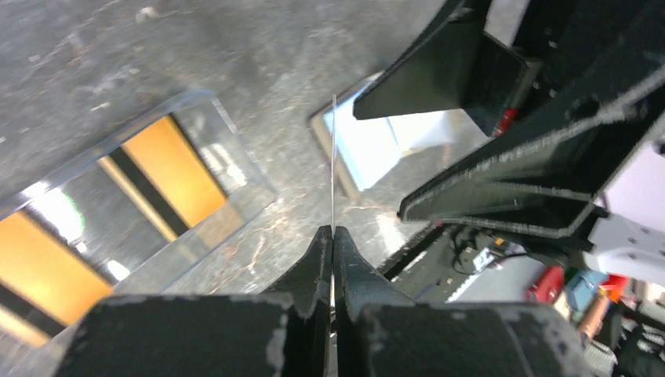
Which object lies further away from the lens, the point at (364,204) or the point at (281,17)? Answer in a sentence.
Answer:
Out of the point at (364,204) and the point at (281,17), the one further from the camera is the point at (364,204).
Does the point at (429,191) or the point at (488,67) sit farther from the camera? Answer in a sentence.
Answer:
Between the point at (488,67) and the point at (429,191), the one that lies farther from the camera is the point at (488,67).
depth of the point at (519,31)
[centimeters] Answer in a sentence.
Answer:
From the lens, the point at (519,31) is about 19.1 cm away.
